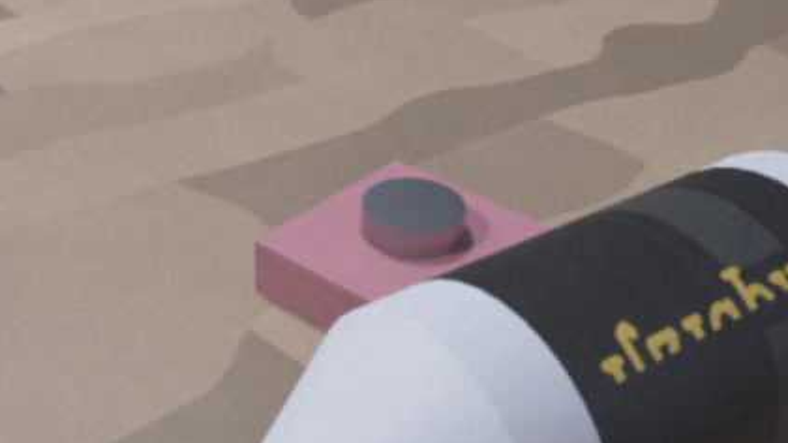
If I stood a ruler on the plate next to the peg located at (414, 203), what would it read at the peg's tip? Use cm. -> 0.9 cm
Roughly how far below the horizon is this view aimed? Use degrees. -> 32°
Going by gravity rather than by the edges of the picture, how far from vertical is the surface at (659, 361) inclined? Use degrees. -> 51°
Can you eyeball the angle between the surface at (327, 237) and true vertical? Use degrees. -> 90°
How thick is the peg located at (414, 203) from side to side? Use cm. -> 2.9 cm
